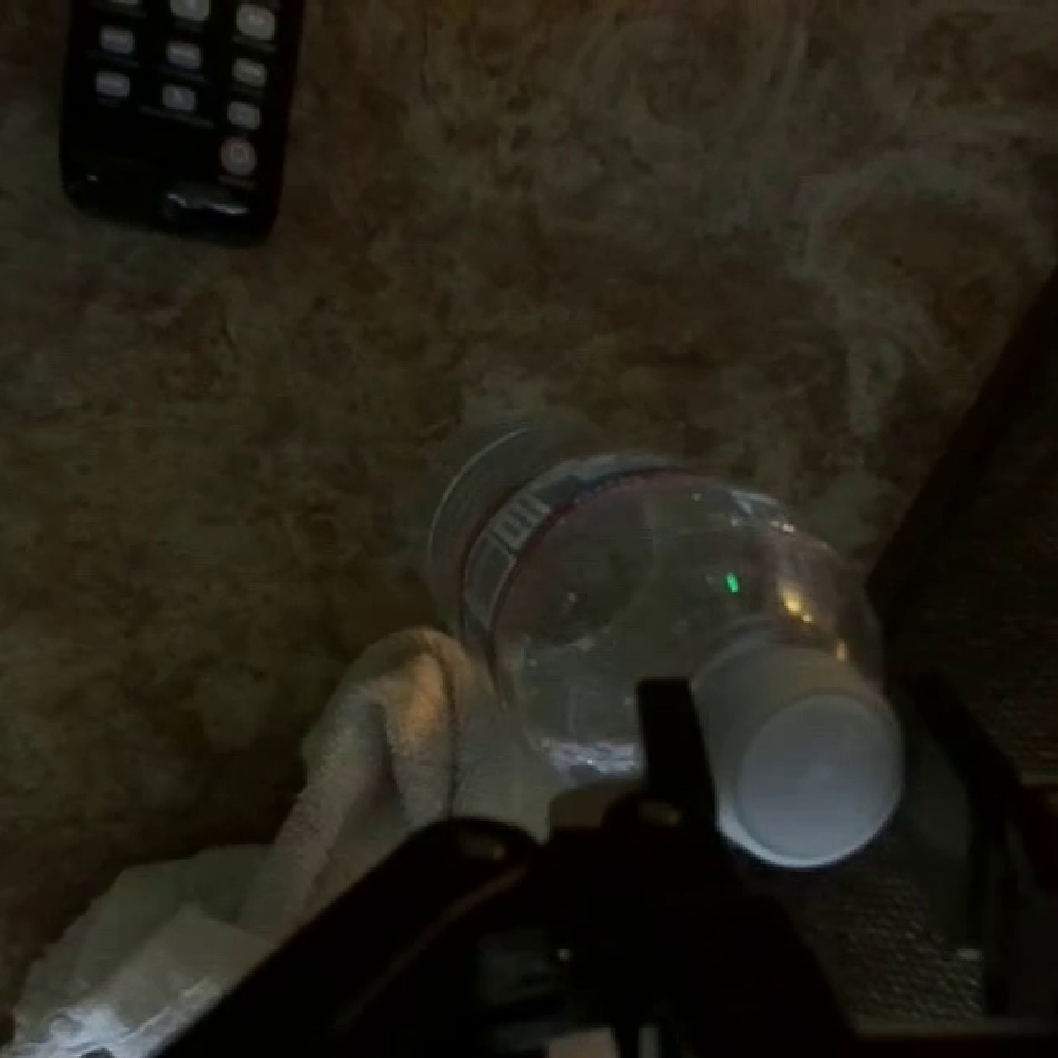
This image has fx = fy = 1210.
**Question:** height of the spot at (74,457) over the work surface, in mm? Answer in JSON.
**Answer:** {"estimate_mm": 0}

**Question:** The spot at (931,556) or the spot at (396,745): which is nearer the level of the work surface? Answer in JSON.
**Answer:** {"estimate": "spot at (931,556)"}

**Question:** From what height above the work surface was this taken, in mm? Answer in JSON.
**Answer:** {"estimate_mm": 328}

